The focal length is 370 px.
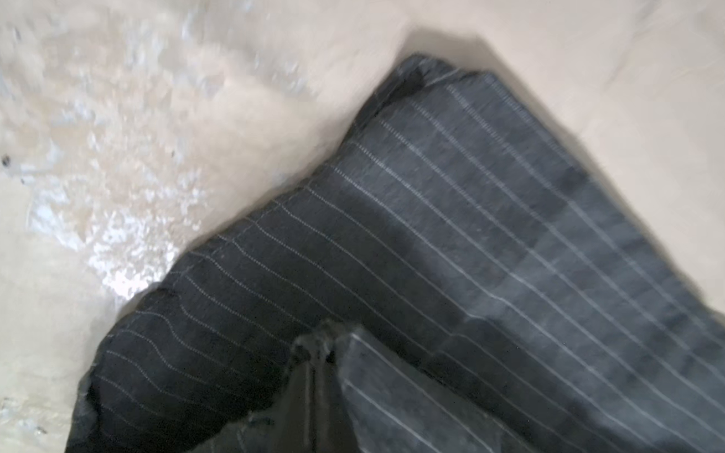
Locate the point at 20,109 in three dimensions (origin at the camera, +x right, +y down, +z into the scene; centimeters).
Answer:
(-12.9, -4.1, 12.0)

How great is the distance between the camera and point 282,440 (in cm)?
7.3

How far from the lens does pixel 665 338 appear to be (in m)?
0.206

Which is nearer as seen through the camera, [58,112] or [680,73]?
[58,112]

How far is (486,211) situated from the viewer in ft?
0.541

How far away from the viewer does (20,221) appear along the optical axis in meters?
0.134

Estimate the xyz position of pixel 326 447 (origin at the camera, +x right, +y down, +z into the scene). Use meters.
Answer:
(-0.007, 0.037, 0.072)

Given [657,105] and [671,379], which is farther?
[671,379]

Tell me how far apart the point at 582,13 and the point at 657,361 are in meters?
0.157

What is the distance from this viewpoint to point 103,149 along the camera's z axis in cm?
13.1

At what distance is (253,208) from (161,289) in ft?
0.169

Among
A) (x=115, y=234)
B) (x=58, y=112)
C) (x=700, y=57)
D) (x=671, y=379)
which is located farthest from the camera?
(x=671, y=379)

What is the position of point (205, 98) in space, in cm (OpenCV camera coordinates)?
(-6.1, -4.6, 13.3)

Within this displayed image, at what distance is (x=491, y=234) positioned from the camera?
6.64 inches

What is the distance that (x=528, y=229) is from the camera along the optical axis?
6.73 inches

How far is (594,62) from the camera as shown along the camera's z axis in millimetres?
160

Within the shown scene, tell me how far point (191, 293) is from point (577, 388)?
0.184 m

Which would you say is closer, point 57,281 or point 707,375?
point 57,281

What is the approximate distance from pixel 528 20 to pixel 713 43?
0.083m

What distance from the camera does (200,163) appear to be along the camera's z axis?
0.141 metres

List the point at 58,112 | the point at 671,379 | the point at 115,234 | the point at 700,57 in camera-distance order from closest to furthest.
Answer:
1. the point at 58,112
2. the point at 115,234
3. the point at 700,57
4. the point at 671,379

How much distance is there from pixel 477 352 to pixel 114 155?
17.5cm

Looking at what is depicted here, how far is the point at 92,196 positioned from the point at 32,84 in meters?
0.044
